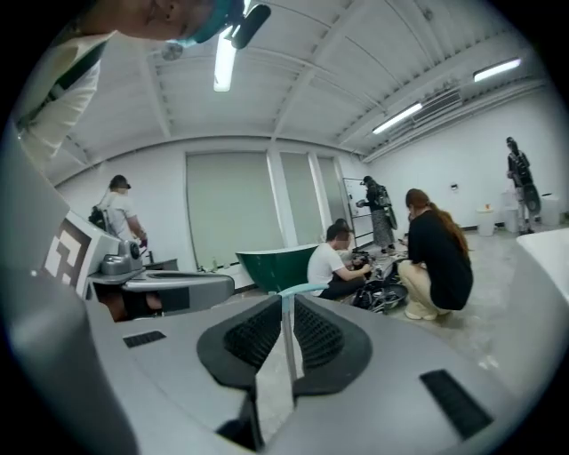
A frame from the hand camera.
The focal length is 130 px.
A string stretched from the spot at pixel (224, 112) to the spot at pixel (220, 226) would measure 2.01 meters.
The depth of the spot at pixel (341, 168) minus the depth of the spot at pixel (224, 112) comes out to 1.65 meters.
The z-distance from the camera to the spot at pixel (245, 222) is 2.40 meters.
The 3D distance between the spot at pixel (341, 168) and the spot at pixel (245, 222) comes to 2.93 meters.
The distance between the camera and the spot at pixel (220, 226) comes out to 2.21 meters.
